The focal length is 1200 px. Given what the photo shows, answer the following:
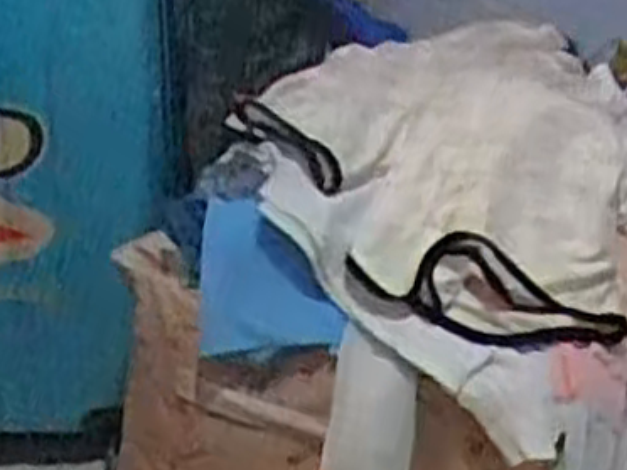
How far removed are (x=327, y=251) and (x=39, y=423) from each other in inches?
19.08

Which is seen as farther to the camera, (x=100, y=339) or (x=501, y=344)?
(x=100, y=339)

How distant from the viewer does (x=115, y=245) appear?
3.636ft

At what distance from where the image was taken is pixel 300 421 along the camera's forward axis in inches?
39.11

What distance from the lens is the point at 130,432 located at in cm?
113.4

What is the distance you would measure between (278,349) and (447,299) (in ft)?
0.491

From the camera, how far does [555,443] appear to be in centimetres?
91.7

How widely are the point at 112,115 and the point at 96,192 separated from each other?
0.074 meters

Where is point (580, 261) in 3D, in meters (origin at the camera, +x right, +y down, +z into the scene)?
(0.222, 0.022, 0.987)

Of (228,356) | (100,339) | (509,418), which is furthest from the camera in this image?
(100,339)

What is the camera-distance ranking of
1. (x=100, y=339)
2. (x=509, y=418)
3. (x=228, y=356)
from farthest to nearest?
(x=100, y=339) → (x=228, y=356) → (x=509, y=418)

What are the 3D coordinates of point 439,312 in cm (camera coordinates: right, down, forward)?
(9.7, 6.0, 92.6)

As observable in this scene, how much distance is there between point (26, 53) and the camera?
3.459 feet

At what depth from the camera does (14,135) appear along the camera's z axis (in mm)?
1093

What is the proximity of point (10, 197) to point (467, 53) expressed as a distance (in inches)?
17.38

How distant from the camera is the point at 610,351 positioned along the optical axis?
3.247 feet

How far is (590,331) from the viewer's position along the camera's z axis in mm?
969

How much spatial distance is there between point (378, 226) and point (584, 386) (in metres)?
0.214

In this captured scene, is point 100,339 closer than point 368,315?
No

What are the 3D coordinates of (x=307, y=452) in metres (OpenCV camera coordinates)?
(-0.004, 0.179, 0.990)

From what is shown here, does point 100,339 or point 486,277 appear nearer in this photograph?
point 486,277

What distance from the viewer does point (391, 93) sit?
1036 millimetres

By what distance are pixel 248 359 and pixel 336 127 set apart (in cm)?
20.8
